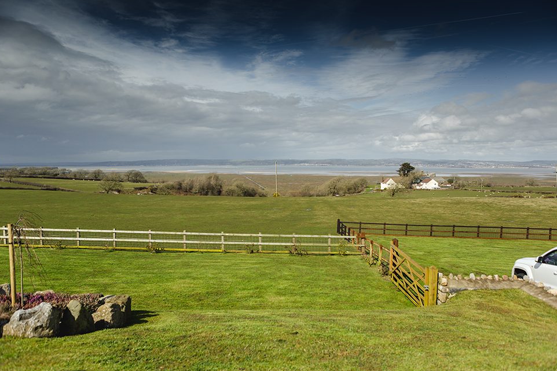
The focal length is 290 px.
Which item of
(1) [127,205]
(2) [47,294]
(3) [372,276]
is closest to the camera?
(2) [47,294]

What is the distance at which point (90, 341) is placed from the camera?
516 centimetres

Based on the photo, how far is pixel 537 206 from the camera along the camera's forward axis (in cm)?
3929

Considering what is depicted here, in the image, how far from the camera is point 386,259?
15118 millimetres

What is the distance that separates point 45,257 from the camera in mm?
14435

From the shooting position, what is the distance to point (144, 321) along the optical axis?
6.83m

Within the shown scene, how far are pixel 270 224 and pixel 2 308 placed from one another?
25.6 metres

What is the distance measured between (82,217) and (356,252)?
2788 centimetres

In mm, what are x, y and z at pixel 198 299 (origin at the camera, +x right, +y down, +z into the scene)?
(-2652, 3810, 9649)

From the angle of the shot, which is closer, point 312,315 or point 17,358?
point 17,358

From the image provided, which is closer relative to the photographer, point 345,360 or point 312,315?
point 345,360

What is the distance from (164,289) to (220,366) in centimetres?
668

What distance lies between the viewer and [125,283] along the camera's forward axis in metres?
11.0

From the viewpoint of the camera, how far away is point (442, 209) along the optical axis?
40.7 metres

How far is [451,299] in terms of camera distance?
29.6 feet

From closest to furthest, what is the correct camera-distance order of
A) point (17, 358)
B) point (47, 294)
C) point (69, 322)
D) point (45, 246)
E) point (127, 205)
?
point (17, 358)
point (69, 322)
point (47, 294)
point (45, 246)
point (127, 205)

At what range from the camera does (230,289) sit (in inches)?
423

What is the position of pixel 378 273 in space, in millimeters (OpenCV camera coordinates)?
(4762, 4184, 13749)

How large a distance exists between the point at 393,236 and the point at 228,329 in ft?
67.4

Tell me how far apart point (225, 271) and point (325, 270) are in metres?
4.66

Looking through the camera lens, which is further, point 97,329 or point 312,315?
point 312,315

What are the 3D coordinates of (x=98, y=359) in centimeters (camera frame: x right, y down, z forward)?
(-284, 276, 457)

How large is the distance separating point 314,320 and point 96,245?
17.5 meters
